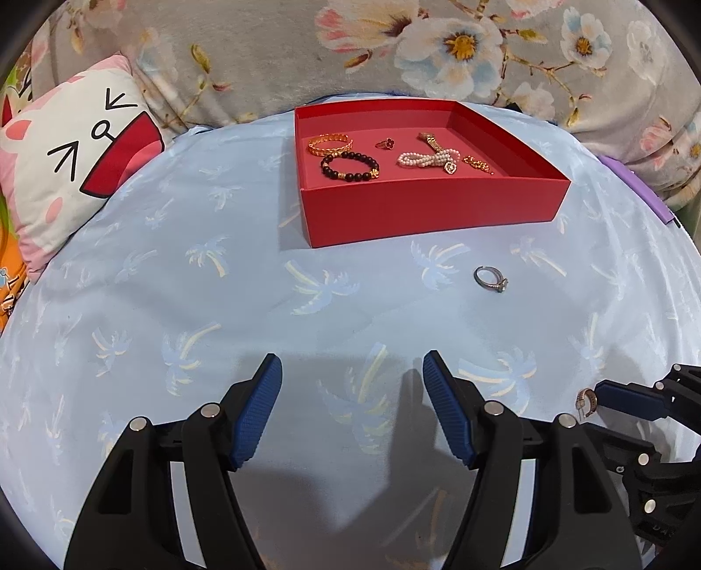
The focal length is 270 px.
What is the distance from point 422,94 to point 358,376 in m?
0.534

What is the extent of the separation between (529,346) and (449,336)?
0.053 m

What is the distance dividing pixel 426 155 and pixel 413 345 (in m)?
0.216

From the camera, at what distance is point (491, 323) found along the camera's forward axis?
144mm

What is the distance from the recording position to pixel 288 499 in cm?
8.8

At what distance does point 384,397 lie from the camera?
0.396 ft

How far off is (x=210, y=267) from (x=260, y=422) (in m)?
0.137

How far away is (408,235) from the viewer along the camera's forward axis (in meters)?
0.196

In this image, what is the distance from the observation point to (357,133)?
1.083 ft

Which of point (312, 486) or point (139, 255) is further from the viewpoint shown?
point (139, 255)

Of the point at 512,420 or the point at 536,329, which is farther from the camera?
the point at 536,329

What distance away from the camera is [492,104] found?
42.7 centimetres

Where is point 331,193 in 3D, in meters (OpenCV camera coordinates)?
(-0.012, -0.055, 0.158)

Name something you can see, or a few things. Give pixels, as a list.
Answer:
- dark bead bracelet (349,167)
- red clover ring (387,144)
- pearl strand (427,159)
- gold bangle (330,144)

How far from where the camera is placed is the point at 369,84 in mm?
409

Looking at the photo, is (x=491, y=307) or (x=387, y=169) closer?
(x=491, y=307)

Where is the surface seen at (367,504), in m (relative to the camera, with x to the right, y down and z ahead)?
(0.007, 0.094, 0.087)

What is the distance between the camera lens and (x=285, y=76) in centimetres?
37.6
